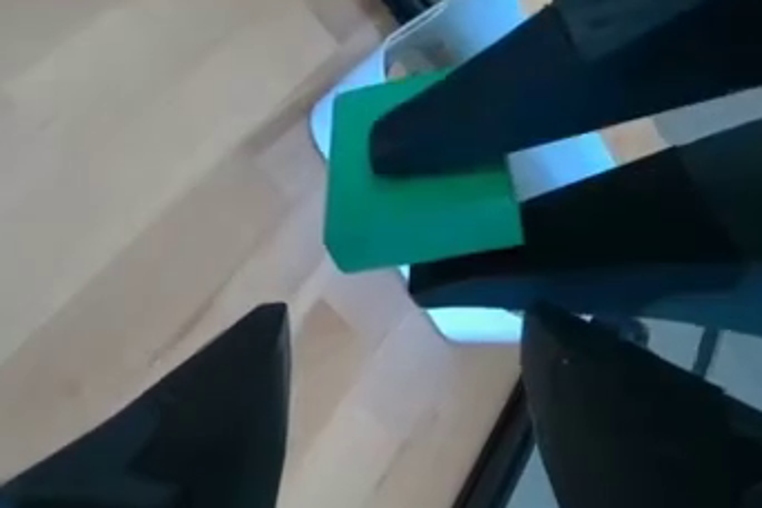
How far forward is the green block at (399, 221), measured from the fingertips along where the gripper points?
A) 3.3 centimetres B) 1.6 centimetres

B) 1.6 centimetres

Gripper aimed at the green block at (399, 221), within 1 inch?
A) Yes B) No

A) Yes

